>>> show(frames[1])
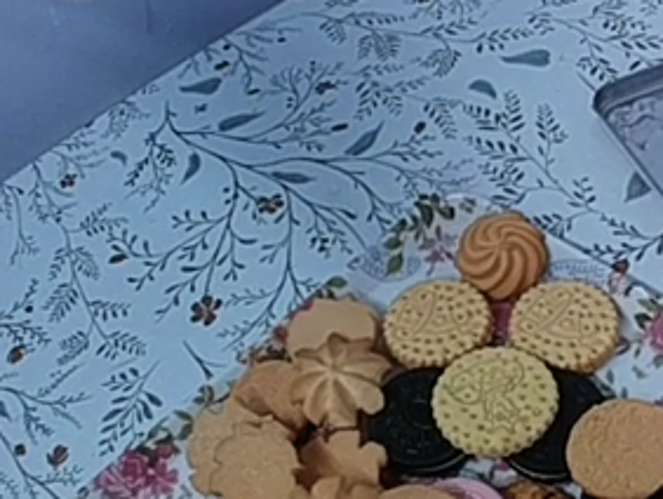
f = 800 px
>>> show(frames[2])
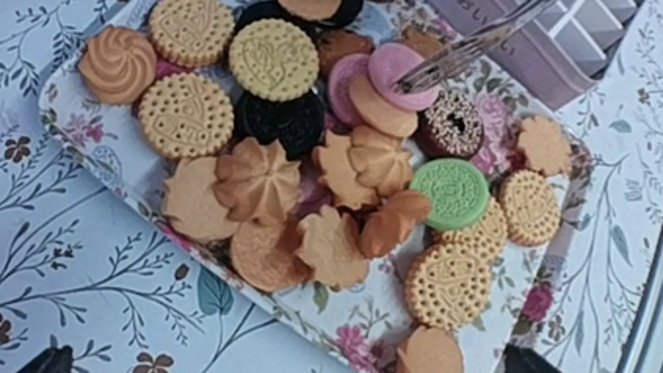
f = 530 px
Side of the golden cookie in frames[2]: left.
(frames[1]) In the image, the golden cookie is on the right.
